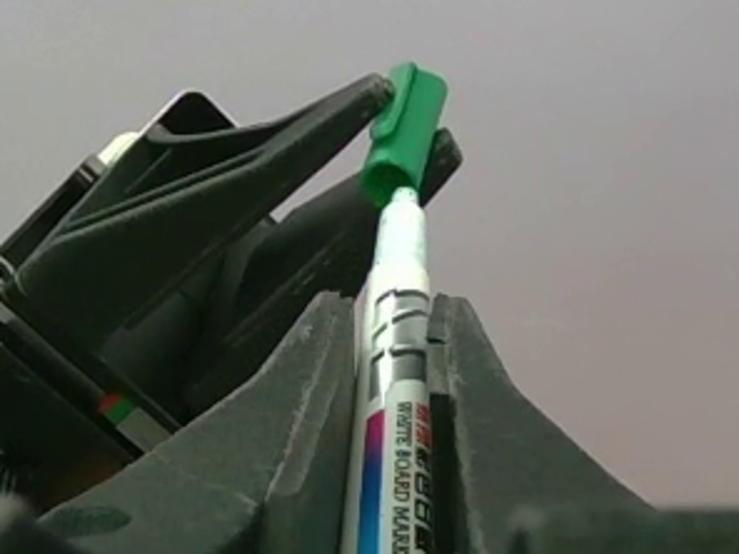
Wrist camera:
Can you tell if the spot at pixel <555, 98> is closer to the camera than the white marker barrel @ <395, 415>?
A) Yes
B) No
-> B
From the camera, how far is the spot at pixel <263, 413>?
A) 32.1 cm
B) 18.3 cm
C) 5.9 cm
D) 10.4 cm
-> D
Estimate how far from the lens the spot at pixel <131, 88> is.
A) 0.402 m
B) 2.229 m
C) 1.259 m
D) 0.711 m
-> D
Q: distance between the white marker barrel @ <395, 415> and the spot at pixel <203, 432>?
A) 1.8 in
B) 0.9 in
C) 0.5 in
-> B
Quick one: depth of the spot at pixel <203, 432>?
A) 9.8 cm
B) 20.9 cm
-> A
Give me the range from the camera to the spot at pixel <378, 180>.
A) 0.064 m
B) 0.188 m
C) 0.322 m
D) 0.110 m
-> B
